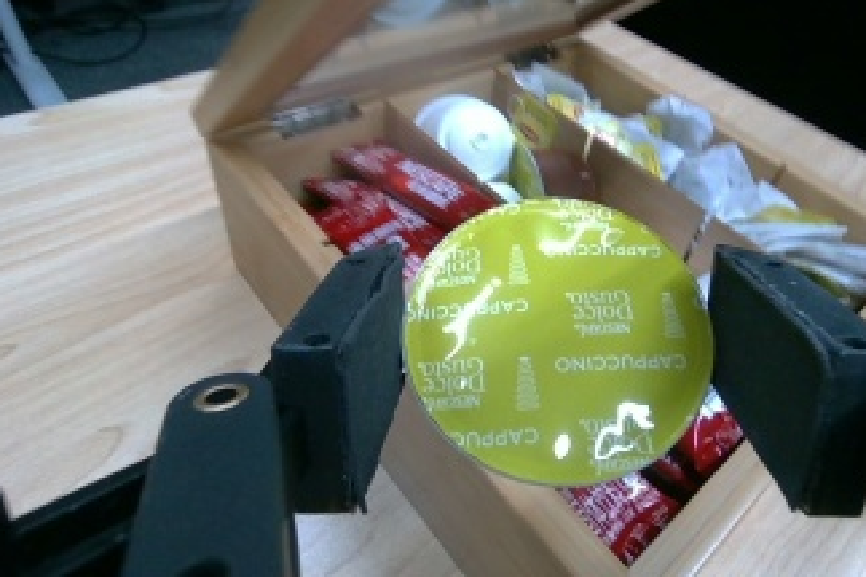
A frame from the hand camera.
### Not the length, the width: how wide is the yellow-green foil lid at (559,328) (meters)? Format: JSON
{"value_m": 0.047}

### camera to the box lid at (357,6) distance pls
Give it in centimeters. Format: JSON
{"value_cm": 16.1}

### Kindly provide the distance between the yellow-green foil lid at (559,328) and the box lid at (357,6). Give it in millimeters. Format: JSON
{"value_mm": 118}

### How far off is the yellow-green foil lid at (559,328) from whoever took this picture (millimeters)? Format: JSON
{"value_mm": 88}

